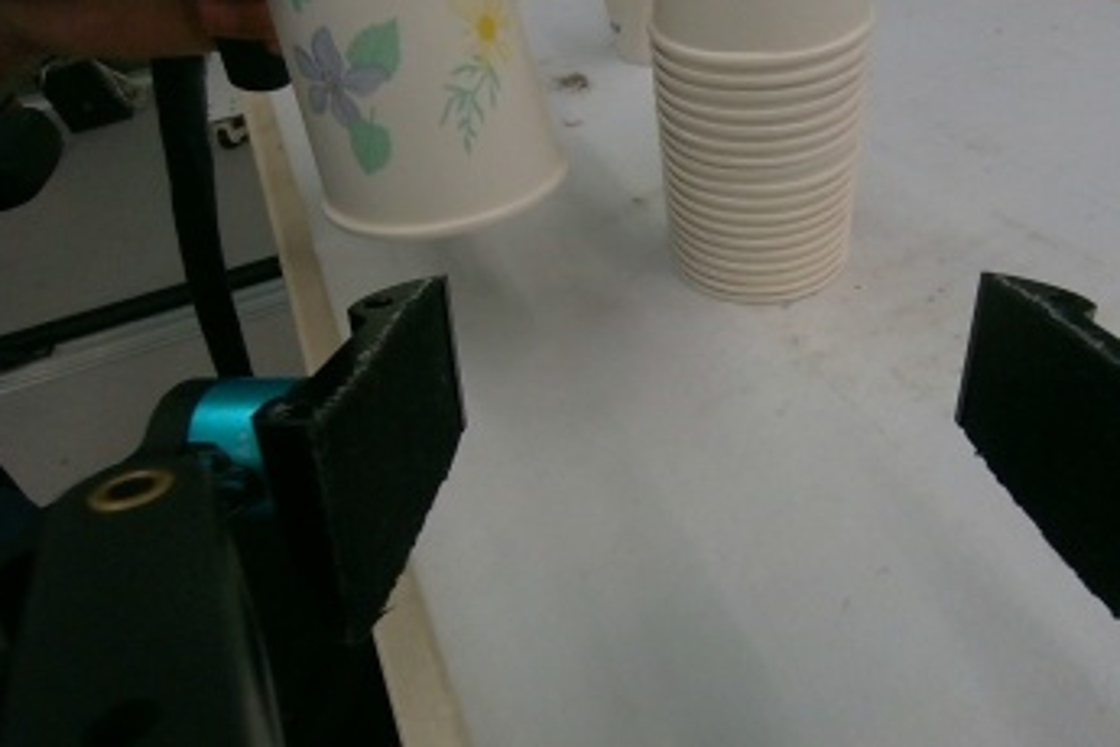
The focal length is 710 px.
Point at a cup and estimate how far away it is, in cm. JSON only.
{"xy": [404, 40], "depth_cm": 16.6}
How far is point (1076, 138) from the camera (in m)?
0.333
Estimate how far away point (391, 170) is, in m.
0.179
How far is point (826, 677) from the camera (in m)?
0.170
